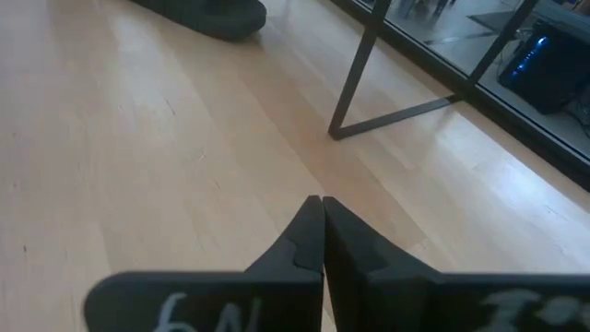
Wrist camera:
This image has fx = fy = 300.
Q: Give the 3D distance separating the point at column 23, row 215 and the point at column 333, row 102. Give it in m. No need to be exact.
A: 0.25 meters.
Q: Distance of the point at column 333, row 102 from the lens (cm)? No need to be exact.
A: 30 centimeters.
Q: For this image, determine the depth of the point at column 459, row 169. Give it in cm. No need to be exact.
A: 27 centimeters.
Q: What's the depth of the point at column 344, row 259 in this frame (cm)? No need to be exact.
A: 8 centimeters.
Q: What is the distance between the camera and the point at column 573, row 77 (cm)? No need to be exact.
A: 194 centimeters.
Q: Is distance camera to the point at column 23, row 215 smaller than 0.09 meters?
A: No.
